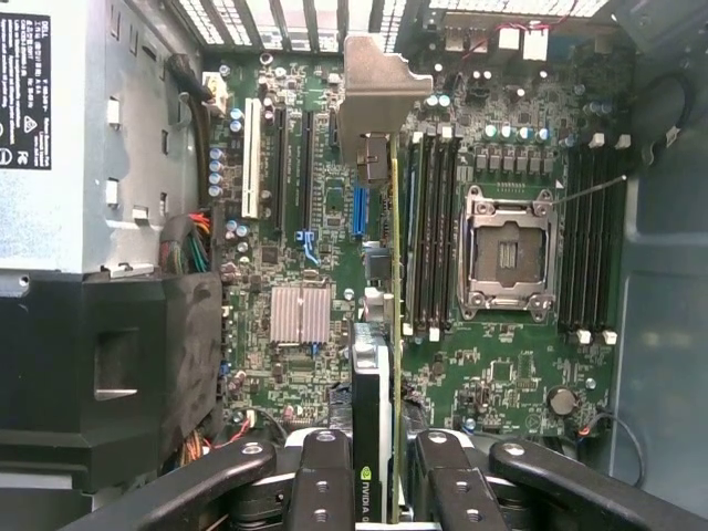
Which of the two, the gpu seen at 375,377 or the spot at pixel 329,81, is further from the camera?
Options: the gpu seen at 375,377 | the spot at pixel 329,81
the spot at pixel 329,81

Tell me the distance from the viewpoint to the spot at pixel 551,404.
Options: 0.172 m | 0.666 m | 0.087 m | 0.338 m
0.338 m

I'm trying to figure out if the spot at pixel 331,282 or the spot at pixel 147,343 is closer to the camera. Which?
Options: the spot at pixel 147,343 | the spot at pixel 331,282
the spot at pixel 147,343

